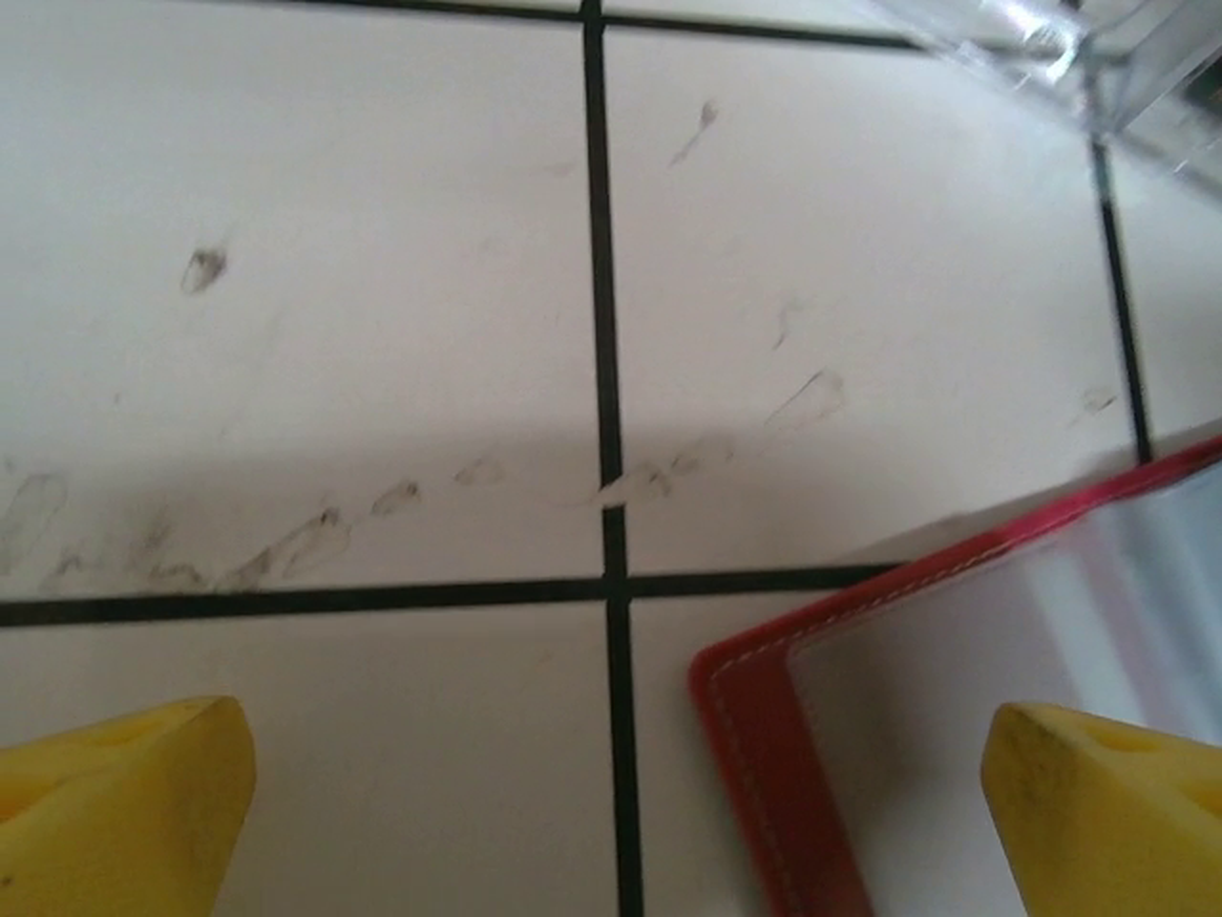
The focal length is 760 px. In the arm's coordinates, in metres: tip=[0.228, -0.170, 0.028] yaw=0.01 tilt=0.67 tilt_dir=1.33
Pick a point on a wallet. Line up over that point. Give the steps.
Wallet: at (846, 711)
Where the gripper would land: (590, 713)
Gap right in the picture ~ 0.041 m
Gap up in the picture ~ 0.000 m
Picture right, in the arm's axes = (cos(yaw), sin(yaw)) = (cos(0.01), sin(0.01)) = (1.000, 0.010)
Picture up, in the arm's axes = (-sin(yaw), cos(yaw)) = (-0.010, 1.000)
Move = gap right * picture right + gap up * picture up = 0.041 * (1.000, 0.010) + 0.000 * (-0.010, 1.000) = (0.041, 0.000) m
Goal = tip + move = (0.228, -0.170) + (0.041, 0.000) = (0.269, -0.170) m
Length of the move = sqrt(0.041**2 + 0.000**2) = 0.041 m
Lined up before moving (within 0.02 m)? 0.041 >= 0.02, so no
